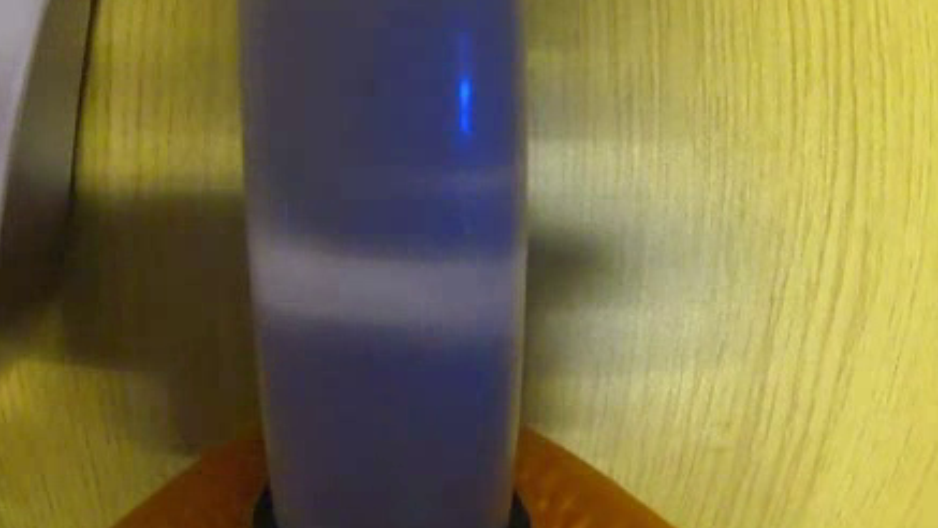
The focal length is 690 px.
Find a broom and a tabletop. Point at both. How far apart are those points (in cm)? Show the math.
Broom: pixel (378, 213), depth ≈ 8.0 cm
Tabletop: pixel (846, 20), depth ≈ 12.8 cm
Offset across the image ≈ 11.6 cm
Depth offset = 12.8 − 8.0 = 4.8 cm
Straight-line distance = √(offset across the image² + depth offset²) = √(11.6² + 4.8²) = 12.6 cm
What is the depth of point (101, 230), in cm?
13.8
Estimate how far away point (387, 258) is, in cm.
8.1
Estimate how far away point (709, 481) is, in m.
0.140
